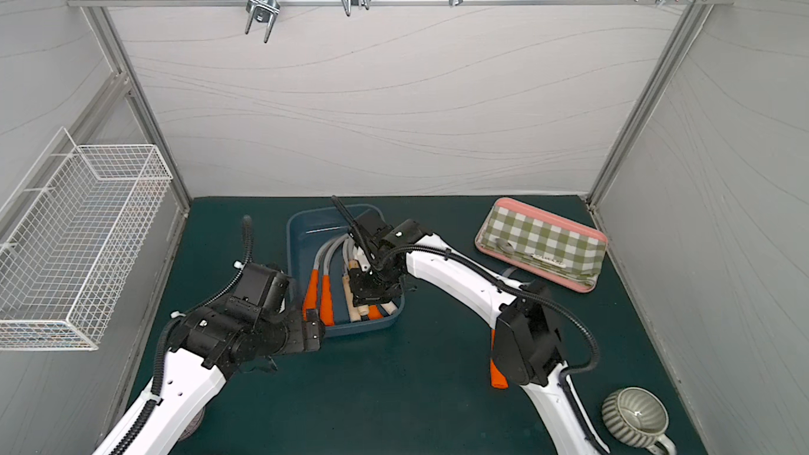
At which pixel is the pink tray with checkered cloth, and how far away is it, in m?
(544, 243), 1.135 m
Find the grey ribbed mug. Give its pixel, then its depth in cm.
(637, 415), 84.9 cm
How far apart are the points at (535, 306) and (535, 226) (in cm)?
62.1
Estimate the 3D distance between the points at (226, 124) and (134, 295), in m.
0.486
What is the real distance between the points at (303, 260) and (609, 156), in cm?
85.9
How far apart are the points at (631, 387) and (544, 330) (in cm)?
35.1
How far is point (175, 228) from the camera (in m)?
1.227
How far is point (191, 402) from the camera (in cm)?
45.9
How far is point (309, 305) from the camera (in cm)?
99.7
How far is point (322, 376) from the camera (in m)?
0.917
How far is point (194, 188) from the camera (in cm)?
122.8
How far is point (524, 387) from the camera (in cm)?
59.6
